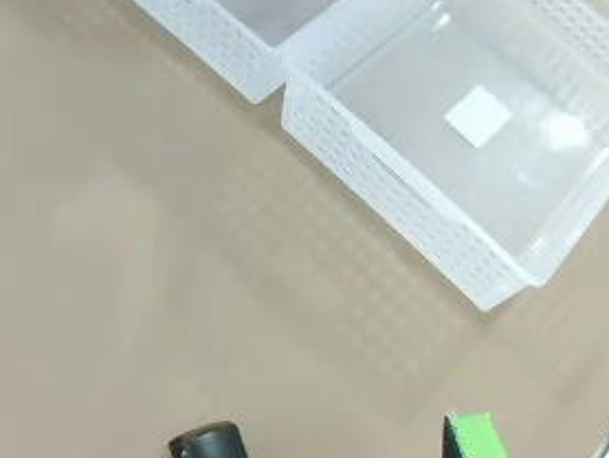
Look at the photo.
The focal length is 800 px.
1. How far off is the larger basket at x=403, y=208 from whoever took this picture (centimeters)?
51.5
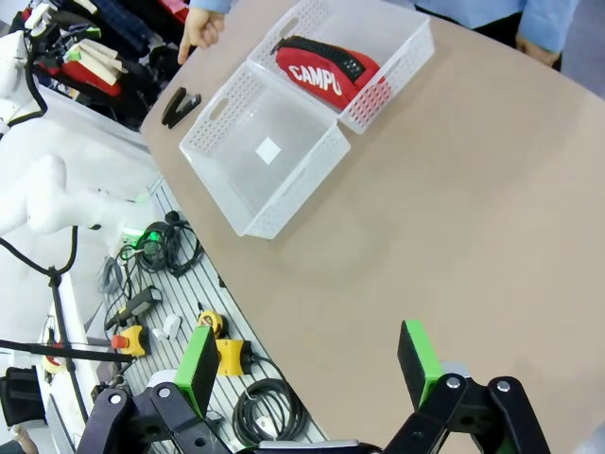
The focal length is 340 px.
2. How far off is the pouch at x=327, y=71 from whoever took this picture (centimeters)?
47.3
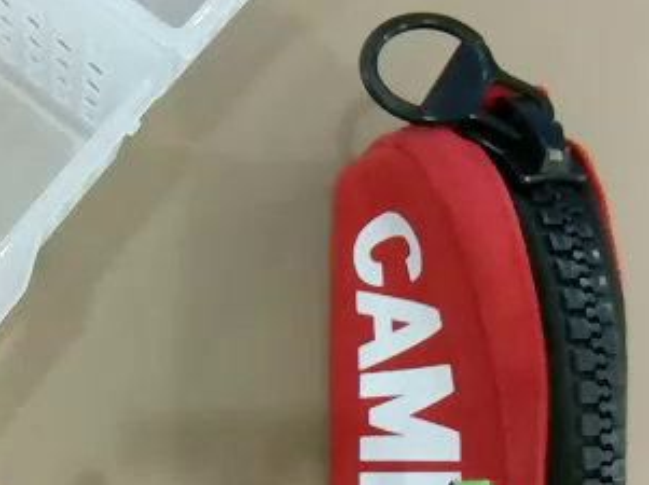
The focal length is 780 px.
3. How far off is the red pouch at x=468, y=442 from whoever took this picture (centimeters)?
20.9
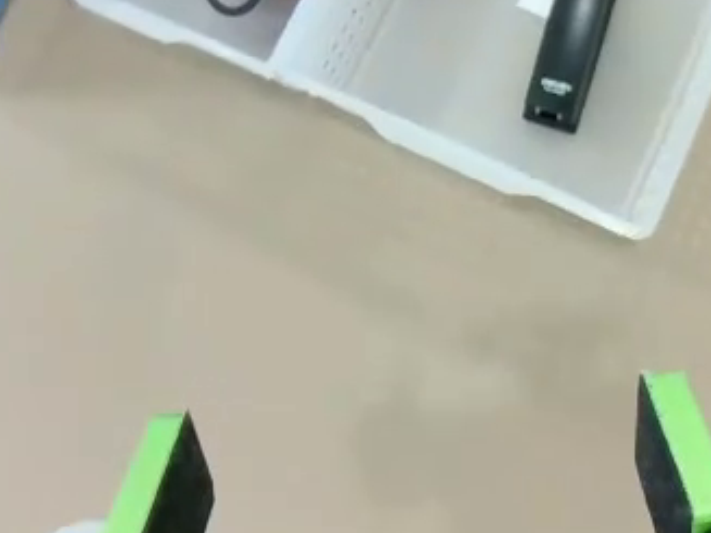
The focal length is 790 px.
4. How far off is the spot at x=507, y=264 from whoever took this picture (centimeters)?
44.8
